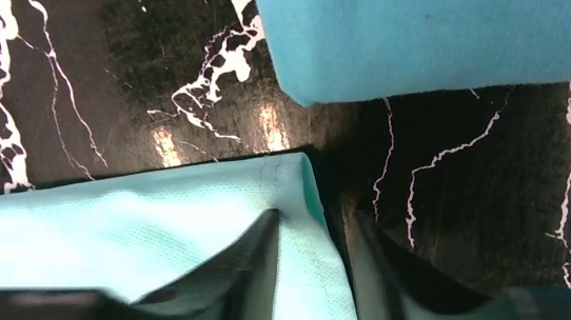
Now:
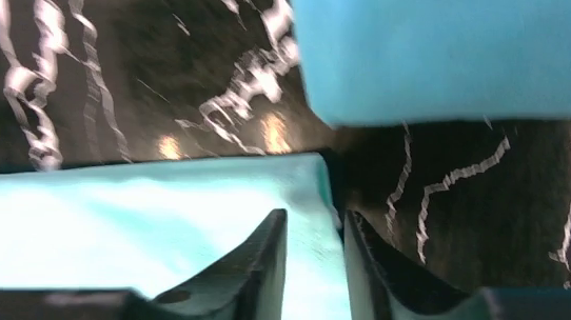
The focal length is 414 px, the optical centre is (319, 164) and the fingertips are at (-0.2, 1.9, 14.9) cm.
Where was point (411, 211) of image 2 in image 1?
[398, 194]
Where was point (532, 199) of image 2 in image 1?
[525, 175]
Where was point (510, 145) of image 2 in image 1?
[499, 115]
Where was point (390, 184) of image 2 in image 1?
[376, 169]
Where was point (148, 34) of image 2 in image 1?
[108, 18]
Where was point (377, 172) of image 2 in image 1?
[360, 154]
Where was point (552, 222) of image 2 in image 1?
[548, 198]
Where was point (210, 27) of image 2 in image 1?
[174, 8]
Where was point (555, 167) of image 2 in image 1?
[549, 139]
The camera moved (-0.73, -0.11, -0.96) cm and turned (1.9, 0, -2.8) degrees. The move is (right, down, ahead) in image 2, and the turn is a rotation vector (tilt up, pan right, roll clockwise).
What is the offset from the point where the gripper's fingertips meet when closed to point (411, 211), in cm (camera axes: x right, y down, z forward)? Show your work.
Same point in image 1: (398, 194)
Lens distortion: small
With the camera's turn undone = (398, 194) rotated by (-1.9, 0, 2.8) degrees = (396, 212)
Parallax in x = 396 − 411 = -15 px
Pixels from centre = 396 − 319 = 77 px
Depth = (focal length × move right − pixels from centre × move ahead) ÷ parallax = (414 × (-0.73) − 77 × (-0.96)) ÷ (-15) = (-302.22 − (-73.92)) ÷ (-15) = -228.3 ÷ (-15) = 15.2 cm
Right of the camera = (x − centre x) × depth ÷ focal length = (411 − 319) × 15.2 ÷ 414 = 3.4 cm
Down from the camera = (y − centre y) × depth ÷ focal length = (211 − 164) × 15.2 ÷ 414 = 1.7 cm
From the fingertips = (right, down, depth) − fingertips = (3.4, 1.7, 15.2) − (-0.2, 1.9, 14.9) = (3.6, -0.2, 0.3) cm
Would closing now pinch that exact spot? maybe
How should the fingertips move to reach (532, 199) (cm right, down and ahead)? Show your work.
Same point in image 1: (525, 175)
Lens distortion: small
With the camera's turn undone = (525, 175) rotated by (-1.9, 0, 2.8) degrees = (524, 199)
Parallax in x = 524 − 532 = -8 px, too small to triangulate
Estimated depth ≈ 13.9 cm
Right of the camera = (x − centre x) × depth ÷ focal length = (532 − 319) × 13.9 ÷ 414 = 7.2 cm
Down from the camera = (y − centre y) × depth ÷ focal length = (199 − 164) × 13.9 ÷ 414 = 1.2 cm
From the fingertips = (right, down, depth) − fingertips = (7.2, 1.2, 13.9) − (-0.2, 1.9, 14.9) = (7.4, -0.7, -1.0) cm
Would closing now pinch that exact spot? no
